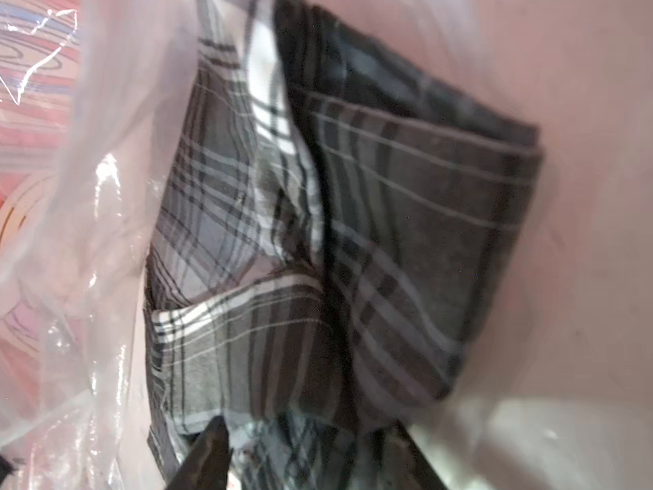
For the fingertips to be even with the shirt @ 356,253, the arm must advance 2.0 centimetres.
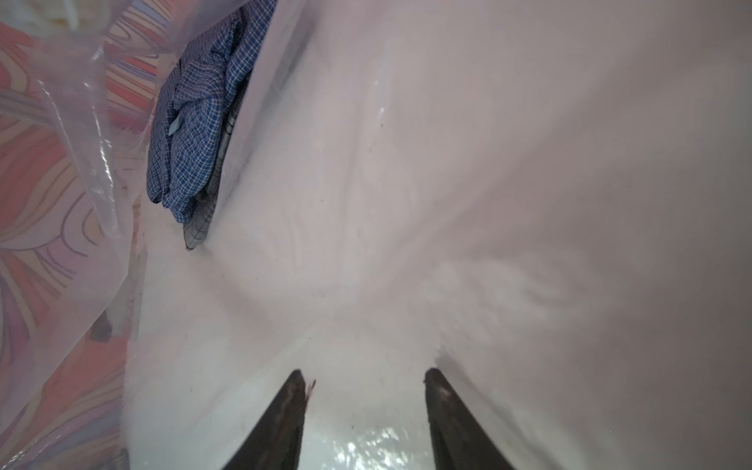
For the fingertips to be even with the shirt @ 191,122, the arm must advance 26.8 centimetres.
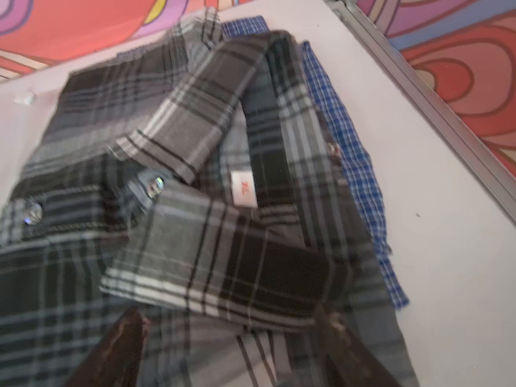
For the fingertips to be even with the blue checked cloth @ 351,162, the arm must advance 10.9 centimetres.
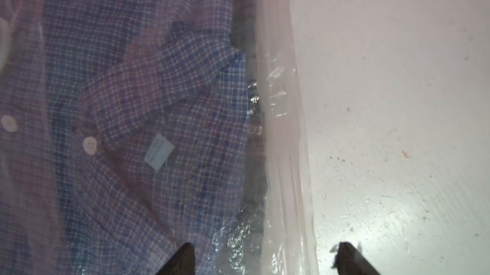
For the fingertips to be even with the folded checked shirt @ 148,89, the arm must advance 8.7 centimetres.
